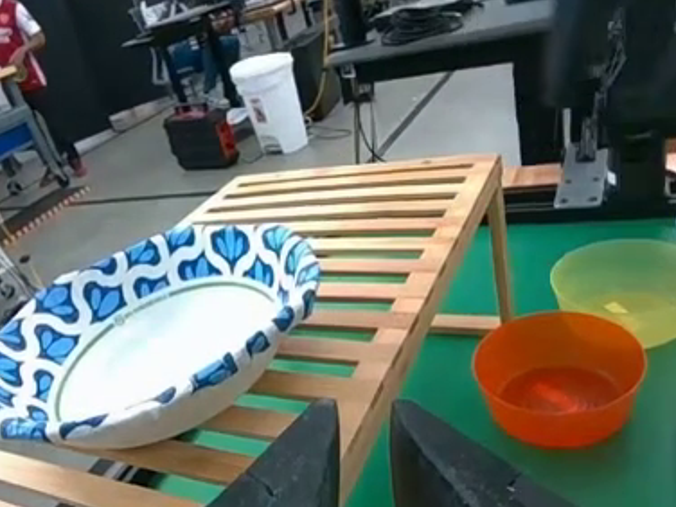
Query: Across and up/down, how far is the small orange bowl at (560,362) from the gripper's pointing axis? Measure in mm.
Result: 193mm right, then 138mm down
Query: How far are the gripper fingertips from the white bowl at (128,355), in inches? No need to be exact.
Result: Approximately 9in
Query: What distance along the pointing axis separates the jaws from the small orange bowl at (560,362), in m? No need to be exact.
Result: Approximately 0.34m
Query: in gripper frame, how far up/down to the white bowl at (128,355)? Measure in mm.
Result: 72mm down
